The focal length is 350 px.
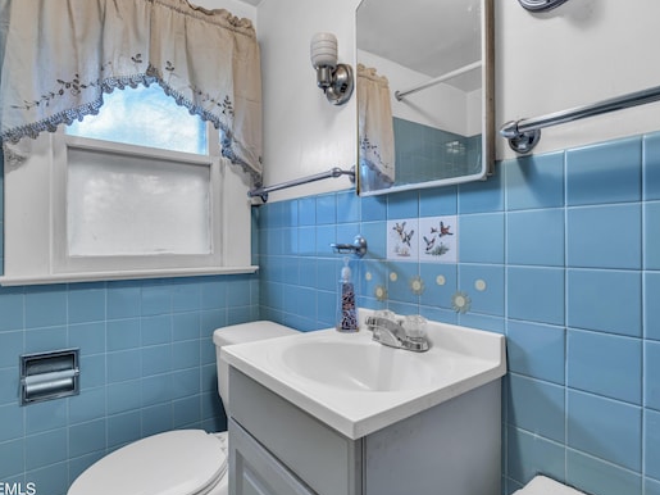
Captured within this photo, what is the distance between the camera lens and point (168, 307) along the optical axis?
1459mm

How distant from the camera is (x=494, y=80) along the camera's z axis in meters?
0.81

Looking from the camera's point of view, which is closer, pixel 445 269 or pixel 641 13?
pixel 641 13

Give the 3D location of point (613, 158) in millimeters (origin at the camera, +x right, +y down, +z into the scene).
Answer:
(504, -160, 648)

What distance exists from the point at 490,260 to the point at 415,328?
0.81 feet

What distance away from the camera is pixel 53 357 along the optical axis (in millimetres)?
1234

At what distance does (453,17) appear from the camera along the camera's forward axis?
88cm

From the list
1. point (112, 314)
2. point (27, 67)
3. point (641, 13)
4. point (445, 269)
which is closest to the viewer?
point (641, 13)

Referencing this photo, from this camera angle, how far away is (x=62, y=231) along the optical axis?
1.25m

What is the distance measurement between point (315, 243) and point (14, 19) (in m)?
1.22

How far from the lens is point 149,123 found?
4.73 feet

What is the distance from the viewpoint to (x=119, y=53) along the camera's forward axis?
4.15 ft

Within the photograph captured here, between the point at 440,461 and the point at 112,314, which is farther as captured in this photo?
the point at 112,314

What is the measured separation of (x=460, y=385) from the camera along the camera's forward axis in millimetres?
681

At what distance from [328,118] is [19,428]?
4.99 feet

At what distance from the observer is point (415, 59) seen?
0.99 metres

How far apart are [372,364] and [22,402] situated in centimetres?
121

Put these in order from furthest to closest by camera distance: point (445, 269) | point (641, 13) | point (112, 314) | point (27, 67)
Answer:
1. point (112, 314)
2. point (27, 67)
3. point (445, 269)
4. point (641, 13)

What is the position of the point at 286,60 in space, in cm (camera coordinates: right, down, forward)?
(-19, -81, 152)

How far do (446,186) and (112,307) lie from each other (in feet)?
4.19

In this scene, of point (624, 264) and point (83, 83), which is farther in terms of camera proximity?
point (83, 83)

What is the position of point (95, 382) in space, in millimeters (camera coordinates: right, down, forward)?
(-884, 507, 1313)

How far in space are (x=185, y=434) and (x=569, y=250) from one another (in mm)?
1318
